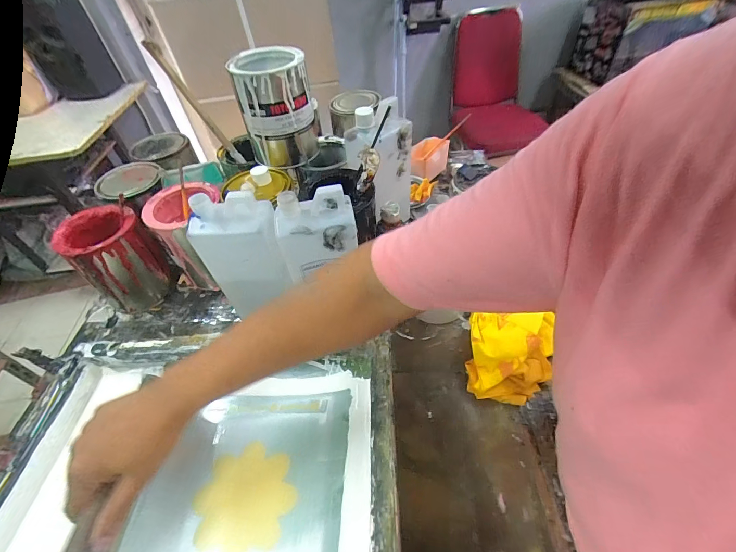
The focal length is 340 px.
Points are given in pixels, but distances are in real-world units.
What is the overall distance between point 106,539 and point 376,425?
0.263m

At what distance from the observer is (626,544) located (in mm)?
245

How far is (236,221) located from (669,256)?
0.386 m

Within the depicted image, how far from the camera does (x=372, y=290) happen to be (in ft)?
1.029

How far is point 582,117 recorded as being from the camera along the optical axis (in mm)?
184

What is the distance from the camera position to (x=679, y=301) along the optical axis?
17.7 cm

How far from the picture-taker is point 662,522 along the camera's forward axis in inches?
8.23

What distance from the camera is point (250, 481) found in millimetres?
387

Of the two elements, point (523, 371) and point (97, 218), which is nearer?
point (523, 371)

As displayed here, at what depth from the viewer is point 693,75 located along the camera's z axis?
0.152 m

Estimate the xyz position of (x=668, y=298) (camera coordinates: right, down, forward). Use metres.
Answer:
(0.159, 0.012, 0.180)

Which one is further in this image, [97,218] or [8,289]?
[8,289]

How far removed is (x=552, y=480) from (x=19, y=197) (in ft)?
5.942

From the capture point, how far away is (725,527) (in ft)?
0.583

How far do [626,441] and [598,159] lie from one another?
182 millimetres

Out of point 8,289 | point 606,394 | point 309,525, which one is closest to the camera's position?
point 606,394

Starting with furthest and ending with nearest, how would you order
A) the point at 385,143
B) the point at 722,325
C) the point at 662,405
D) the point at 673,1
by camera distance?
the point at 673,1, the point at 385,143, the point at 662,405, the point at 722,325

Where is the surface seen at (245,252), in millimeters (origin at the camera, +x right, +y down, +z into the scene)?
(-153, -29, 425)

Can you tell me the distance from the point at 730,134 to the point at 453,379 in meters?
0.377

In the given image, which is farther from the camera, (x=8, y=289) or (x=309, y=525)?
(x=8, y=289)

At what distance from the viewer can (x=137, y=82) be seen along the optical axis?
1.566 meters

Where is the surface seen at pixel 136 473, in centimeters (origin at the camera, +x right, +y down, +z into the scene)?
(-21.3, 18.1, 31.4)

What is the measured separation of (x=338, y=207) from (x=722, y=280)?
333 mm
